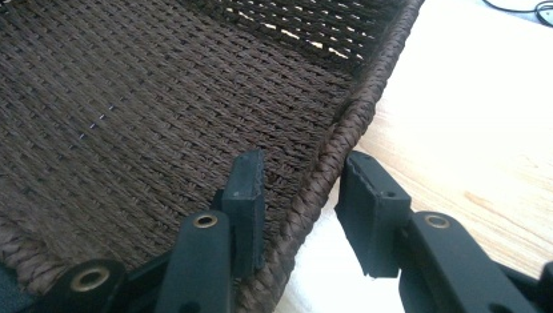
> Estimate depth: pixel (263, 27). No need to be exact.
roughly 30 centimetres
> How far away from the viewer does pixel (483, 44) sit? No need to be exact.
roughly 31 centimetres
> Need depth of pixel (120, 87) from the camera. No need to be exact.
roughly 26 centimetres
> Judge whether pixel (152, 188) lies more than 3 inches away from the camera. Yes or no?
yes
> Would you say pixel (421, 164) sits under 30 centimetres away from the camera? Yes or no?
yes
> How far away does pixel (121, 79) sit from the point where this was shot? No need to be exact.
roughly 27 centimetres
